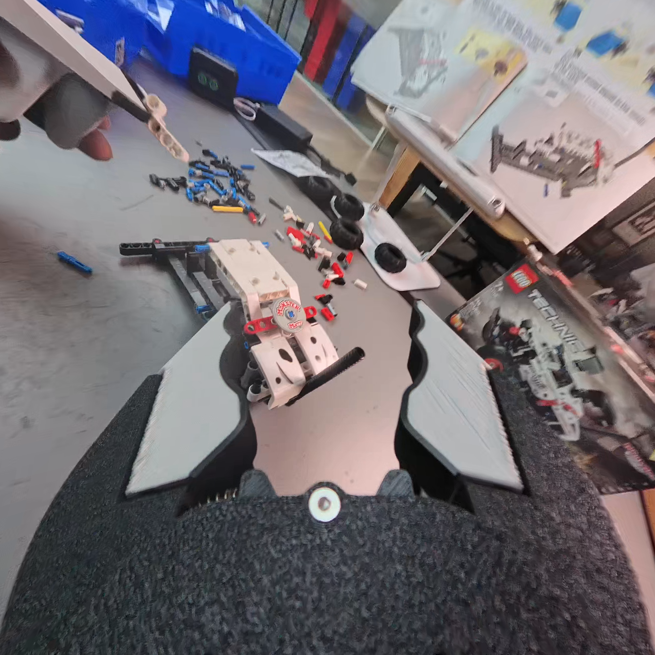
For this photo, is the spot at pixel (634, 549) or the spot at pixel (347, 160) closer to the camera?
The spot at pixel (634, 549)
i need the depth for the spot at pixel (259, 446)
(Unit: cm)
~20.2 centimeters
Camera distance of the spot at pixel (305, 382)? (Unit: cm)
~17.0 centimeters
